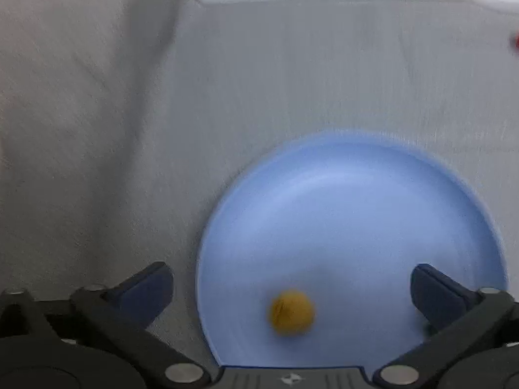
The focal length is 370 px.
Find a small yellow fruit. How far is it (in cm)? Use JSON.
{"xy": [292, 312], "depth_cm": 20.2}
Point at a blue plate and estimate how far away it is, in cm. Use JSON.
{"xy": [335, 218], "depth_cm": 24.5}
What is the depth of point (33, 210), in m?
0.153
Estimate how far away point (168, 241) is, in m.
0.233
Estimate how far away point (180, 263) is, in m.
0.227
